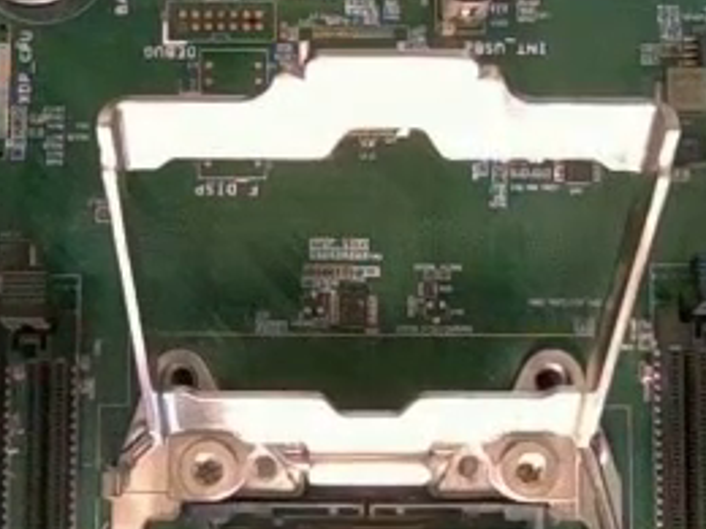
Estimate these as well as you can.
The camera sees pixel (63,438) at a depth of 0.159 m.
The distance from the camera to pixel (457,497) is 0.153 m.
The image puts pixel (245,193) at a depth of 0.163 m.
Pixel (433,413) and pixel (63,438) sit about 0.055 m from each other.
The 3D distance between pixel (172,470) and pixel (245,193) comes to 0.042 m.
